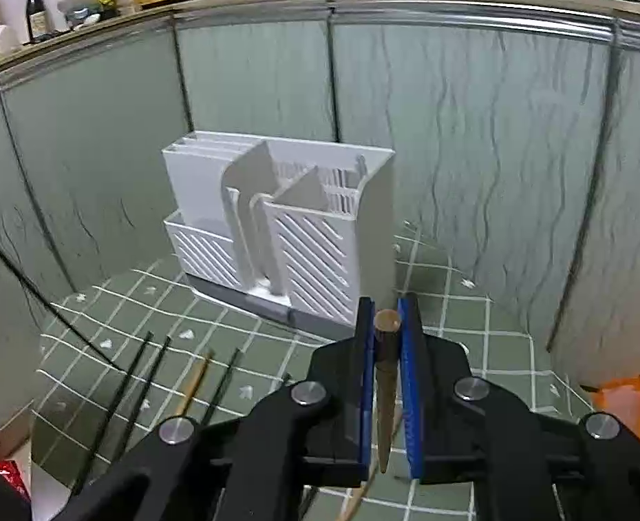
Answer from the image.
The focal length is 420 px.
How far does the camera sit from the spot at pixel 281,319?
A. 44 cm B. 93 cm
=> A
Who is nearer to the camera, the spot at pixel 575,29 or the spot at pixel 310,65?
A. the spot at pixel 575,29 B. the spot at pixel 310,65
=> A
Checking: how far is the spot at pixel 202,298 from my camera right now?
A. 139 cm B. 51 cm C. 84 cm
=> B
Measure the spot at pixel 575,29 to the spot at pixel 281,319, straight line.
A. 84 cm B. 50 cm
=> B
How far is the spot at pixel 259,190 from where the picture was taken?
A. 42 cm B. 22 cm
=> A
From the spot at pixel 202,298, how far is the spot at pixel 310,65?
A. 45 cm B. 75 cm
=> A
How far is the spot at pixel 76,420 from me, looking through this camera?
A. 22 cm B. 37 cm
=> B
